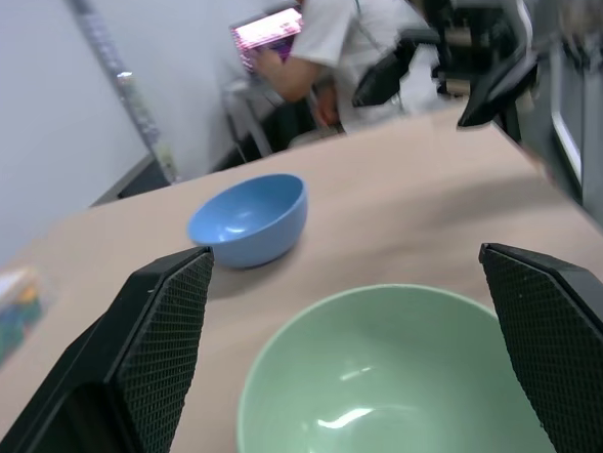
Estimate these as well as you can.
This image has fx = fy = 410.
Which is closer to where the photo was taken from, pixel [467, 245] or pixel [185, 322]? Pixel [185, 322] is in front.
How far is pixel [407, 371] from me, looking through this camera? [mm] Depth: 250 millimetres.
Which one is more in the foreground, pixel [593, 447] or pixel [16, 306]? Pixel [593, 447] is closer.
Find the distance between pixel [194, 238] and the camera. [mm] Approximately 419 millimetres.
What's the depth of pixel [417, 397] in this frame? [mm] Estimated at 242 millimetres.
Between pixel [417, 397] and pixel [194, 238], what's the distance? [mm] My estimate is 269 millimetres.
